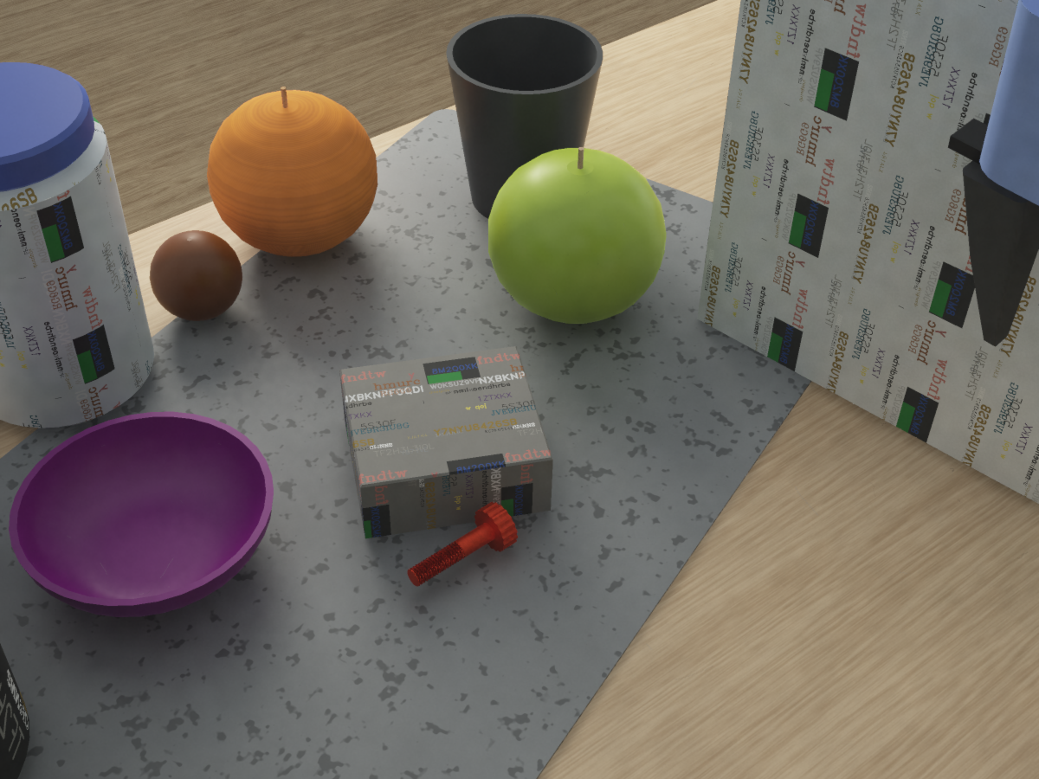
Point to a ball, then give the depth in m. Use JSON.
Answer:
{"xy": [196, 275], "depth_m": 0.631}

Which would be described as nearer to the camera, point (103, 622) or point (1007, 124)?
point (1007, 124)

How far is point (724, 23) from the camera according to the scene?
2.889 feet

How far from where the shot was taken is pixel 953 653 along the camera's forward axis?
52.9 centimetres

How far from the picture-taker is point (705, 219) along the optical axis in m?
0.73

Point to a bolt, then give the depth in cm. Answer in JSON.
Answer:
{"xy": [486, 531], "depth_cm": 55.1}

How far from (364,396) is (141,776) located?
0.18 meters

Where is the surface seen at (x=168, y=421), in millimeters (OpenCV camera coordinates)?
(-146, 13, 573)

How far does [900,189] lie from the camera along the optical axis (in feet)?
1.79

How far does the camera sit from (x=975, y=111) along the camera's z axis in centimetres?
50.6

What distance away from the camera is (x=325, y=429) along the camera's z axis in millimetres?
609

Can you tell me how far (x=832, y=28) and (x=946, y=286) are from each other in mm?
113

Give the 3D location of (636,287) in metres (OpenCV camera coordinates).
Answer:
(0.054, -0.047, 0.631)

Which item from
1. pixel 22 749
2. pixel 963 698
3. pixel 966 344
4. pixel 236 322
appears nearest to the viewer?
pixel 22 749

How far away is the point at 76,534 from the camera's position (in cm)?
55.5

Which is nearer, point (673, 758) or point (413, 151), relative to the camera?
point (673, 758)

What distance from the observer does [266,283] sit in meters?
0.68

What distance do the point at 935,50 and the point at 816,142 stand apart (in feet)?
0.23

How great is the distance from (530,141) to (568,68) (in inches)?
2.41
